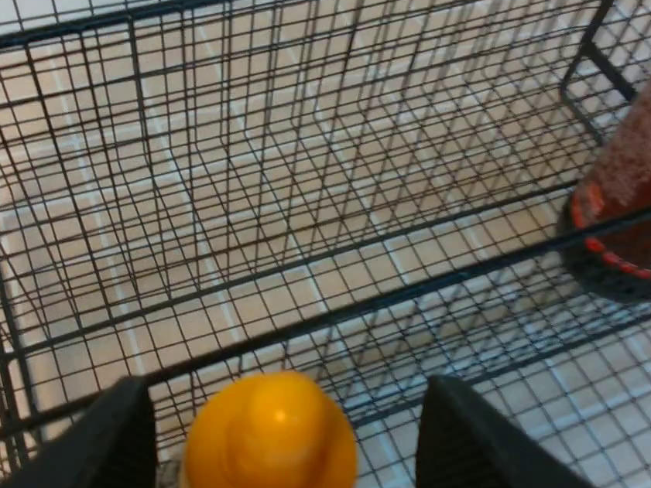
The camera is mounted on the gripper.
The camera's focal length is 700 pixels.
the orange-yellow cap near (269, 448) depth from viewpoint = 10.3 centimetres.
range the surface at (616, 99) to the orange-yellow cap near (269, 448) = 43.2 centimetres.
larger camera distance the surface at (546, 123) or the surface at (189, 207) = The surface at (546, 123).
the surface at (616, 99) depth estimate = 46.8 centimetres.
